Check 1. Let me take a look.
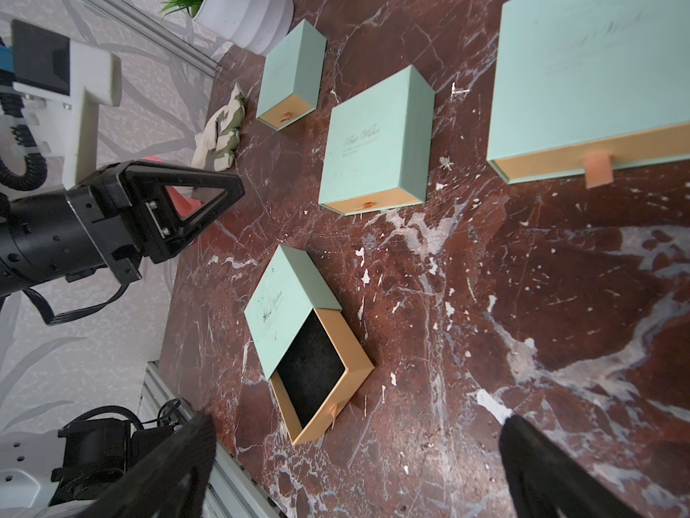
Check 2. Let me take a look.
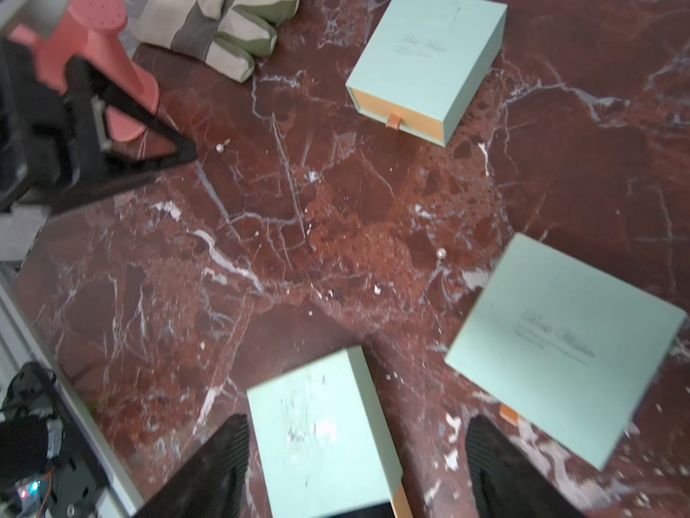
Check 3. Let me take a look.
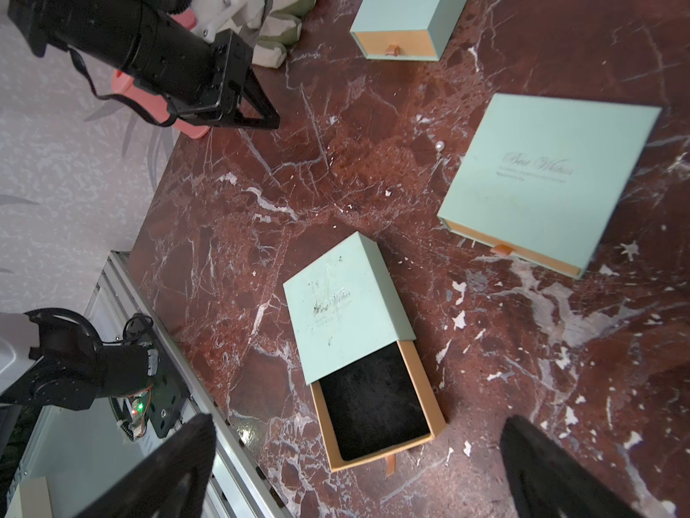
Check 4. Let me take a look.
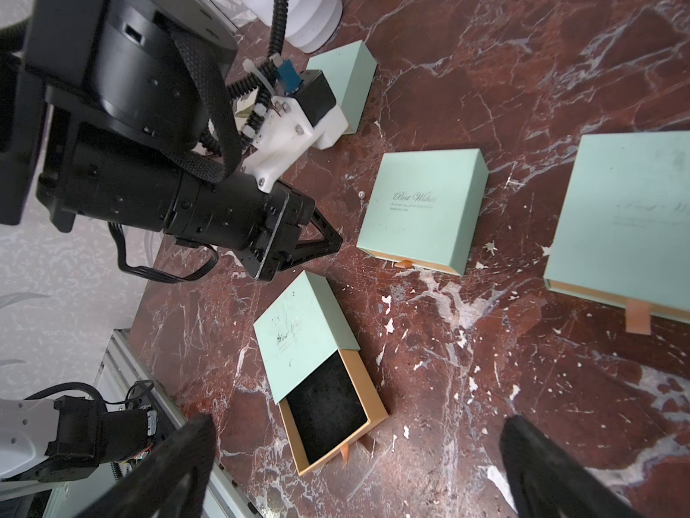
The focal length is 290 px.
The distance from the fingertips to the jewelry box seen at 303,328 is 19.8 centimeters.
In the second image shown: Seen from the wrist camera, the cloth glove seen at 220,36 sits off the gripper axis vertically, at 15.6 centimeters up.
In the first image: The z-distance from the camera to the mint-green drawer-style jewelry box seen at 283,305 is 28.0 centimeters.
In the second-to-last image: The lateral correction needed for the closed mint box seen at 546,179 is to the right.
